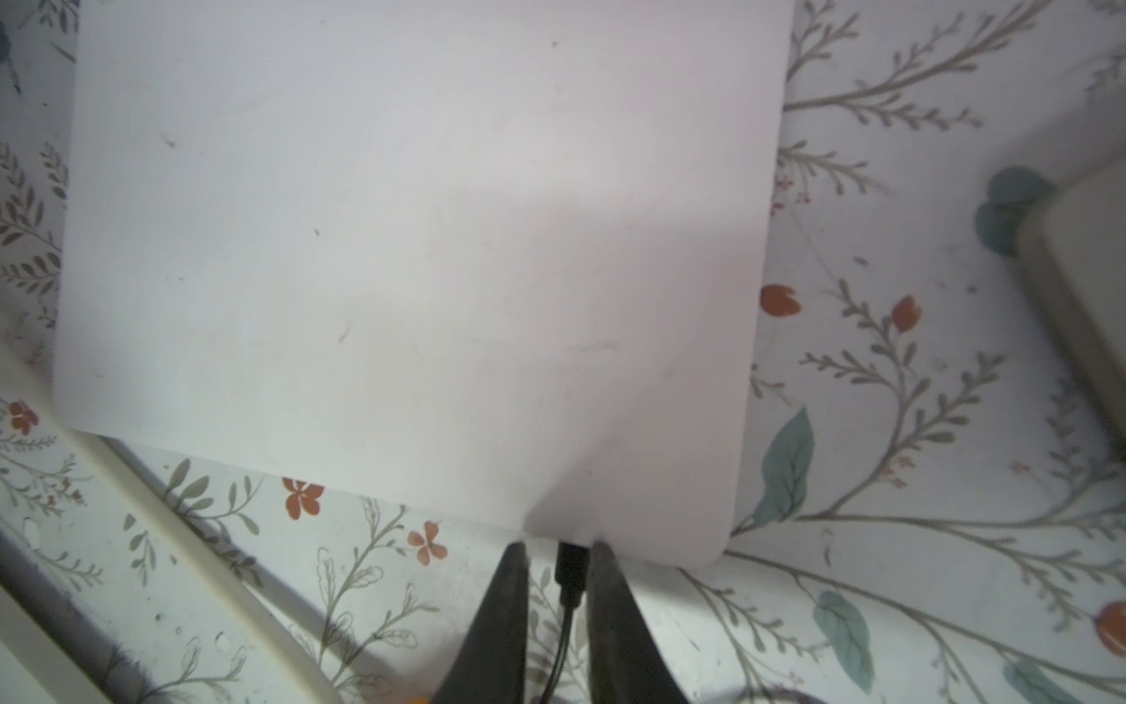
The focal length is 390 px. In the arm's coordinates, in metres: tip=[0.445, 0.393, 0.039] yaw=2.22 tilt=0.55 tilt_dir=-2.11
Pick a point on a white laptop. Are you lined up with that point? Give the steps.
White laptop: pixel (395, 244)
Going straight down, the gripper lands at: (564, 559)
Offset right in the image ≈ -0.042 m
Offset up in the image ≈ 0.074 m
Image right, in the arm's axes = (cos(yaw), sin(yaw)) = (cos(2.22), sin(2.22)) = (-0.605, 0.797)
Image up, in the arm's axes = (-sin(yaw), cos(yaw)) = (-0.797, -0.605)
Move = offset right × image right + offset up × image up = -0.042 × (-0.605, 0.797) + 0.074 × (-0.797, -0.605) = (-0.034, -0.078) m
New position = tip + move = (0.445, 0.393) + (-0.034, -0.078) = (0.411, 0.315) m
Length of the move = √((-0.034)² + (-0.078)²) = 0.085 m
Lined up (within 0.02 m)? 0.085 ≥ 0.02, so no
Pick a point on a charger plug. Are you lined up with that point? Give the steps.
Charger plug: pixel (572, 567)
Going straight down, the gripper lands at: (564, 559)
Offset right in the image ≈ 0.002 m
Offset up in the image ≈ -0.001 m
Image right, in the arm's axes = (cos(yaw), sin(yaw)) = (cos(2.22), sin(2.22)) = (-0.605, 0.797)
Image up, in the arm's axes = (-sin(yaw), cos(yaw)) = (-0.797, -0.605)
Move = offset right × image right + offset up × image up = 0.002 × (-0.605, 0.797) + (-0.001) × (-0.797, -0.605) = (0.000, 0.002) m
New position = tip + move = (0.445, 0.393) + (0.000, 0.002) = (0.445, 0.395) m
Length of the move = √(0.000² + 0.002²) = 0.002 m
Lined up (within 0.02 m)? 0.002 < 0.02, so yes
